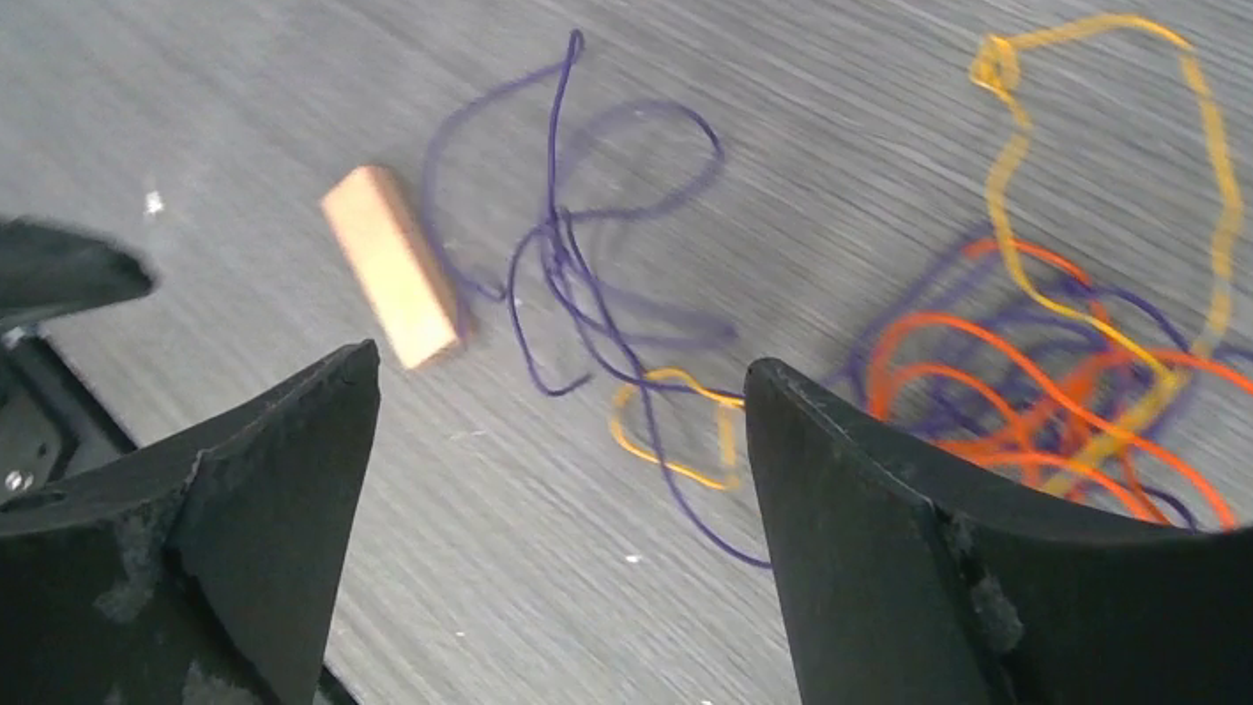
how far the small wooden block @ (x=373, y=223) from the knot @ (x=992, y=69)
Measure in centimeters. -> 20.5 centimeters.
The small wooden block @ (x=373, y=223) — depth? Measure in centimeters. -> 28.1 centimeters.
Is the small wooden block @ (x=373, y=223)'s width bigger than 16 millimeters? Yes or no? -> Yes.
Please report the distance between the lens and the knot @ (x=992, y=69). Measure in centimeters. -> 20.8 centimeters.
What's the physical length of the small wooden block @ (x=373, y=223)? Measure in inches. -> 3.0 inches.
